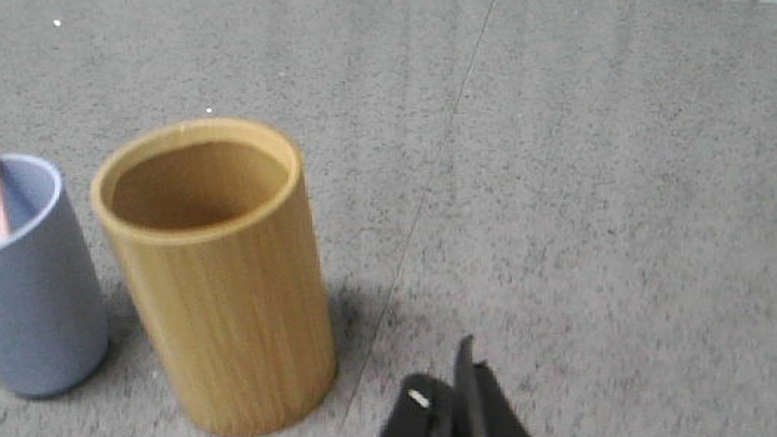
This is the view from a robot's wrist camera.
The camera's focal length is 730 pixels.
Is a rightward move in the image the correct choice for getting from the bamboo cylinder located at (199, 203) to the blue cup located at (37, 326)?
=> No.
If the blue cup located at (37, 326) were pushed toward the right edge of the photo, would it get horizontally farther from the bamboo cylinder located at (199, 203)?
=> No.
